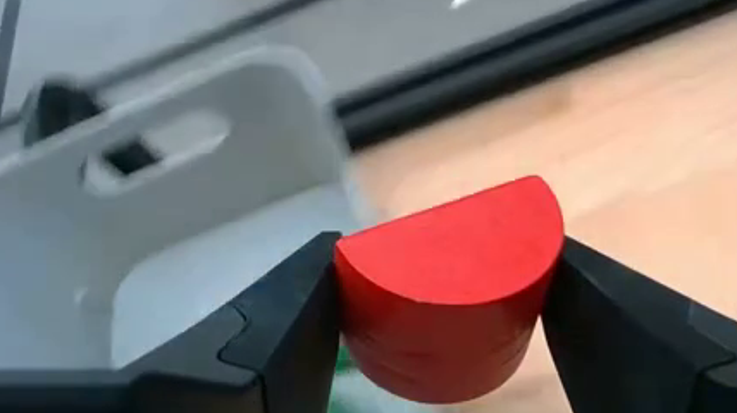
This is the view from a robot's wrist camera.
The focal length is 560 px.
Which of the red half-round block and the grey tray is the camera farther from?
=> The grey tray.
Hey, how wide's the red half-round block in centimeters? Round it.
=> 4 centimetres.
